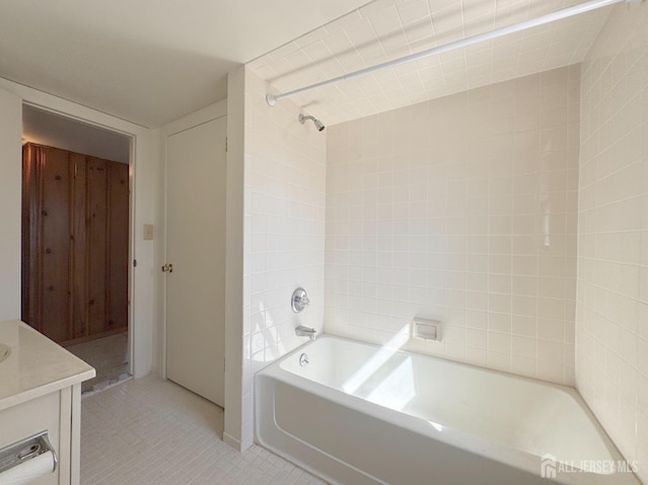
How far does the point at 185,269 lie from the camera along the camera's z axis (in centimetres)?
202

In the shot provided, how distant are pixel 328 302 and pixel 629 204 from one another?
171cm

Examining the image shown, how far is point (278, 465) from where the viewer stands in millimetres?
1340

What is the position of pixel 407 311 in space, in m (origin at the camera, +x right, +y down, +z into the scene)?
(0.57, 0.48, 1.77)

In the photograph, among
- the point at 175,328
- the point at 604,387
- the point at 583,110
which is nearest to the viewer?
the point at 604,387

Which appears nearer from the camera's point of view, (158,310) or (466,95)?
(466,95)

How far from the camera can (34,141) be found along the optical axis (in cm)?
252

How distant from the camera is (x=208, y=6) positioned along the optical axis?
1.05 m

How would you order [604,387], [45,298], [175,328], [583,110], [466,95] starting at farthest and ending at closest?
[45,298] → [175,328] → [466,95] → [583,110] → [604,387]

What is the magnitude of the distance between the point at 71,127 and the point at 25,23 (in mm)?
1324

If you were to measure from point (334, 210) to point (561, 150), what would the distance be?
1396 mm

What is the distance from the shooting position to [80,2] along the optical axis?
1034 mm

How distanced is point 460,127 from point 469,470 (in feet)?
5.72

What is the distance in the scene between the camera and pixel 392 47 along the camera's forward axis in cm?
127

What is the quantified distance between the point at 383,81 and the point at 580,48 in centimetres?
93

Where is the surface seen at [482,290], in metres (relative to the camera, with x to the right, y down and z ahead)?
(0.95, 0.29, 1.55)

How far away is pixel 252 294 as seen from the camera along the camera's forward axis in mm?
1467

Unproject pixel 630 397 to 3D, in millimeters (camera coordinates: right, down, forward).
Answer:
(1101, 558, 926)

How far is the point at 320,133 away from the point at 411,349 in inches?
68.7

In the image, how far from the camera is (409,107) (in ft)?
5.83

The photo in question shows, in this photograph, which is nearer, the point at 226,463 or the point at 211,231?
the point at 226,463

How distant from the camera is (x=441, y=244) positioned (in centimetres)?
166

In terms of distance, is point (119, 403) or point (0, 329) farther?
point (119, 403)
